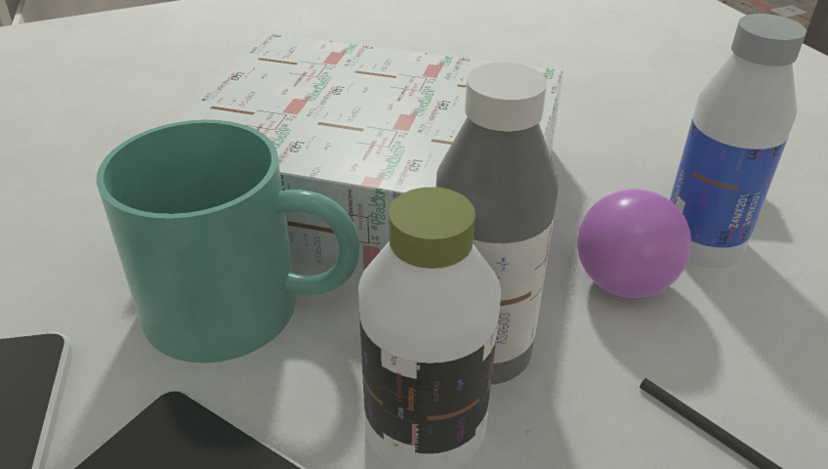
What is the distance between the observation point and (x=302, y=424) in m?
0.33

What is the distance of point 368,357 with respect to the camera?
0.28 metres

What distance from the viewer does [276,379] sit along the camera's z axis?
1.151 feet

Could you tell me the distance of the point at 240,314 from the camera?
1.135 feet

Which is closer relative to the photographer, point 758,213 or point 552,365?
point 552,365

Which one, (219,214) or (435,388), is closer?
(435,388)

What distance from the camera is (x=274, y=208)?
1.105 ft

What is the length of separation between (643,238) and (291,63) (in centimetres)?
25.0

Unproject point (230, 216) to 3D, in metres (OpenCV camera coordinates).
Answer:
(-0.077, -0.008, 0.313)

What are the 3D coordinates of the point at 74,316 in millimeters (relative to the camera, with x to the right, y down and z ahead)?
(-174, 42, 382)

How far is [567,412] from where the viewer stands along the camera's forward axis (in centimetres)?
33.7

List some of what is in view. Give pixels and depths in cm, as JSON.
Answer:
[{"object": "bottle", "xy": [428, 334], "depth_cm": 26.0}]

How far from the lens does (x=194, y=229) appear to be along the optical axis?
309mm

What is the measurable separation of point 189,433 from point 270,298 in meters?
0.07

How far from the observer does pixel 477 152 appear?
283mm

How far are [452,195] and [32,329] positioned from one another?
24.0 centimetres

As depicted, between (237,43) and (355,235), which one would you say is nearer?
(355,235)

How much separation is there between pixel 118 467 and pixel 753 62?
0.33 metres
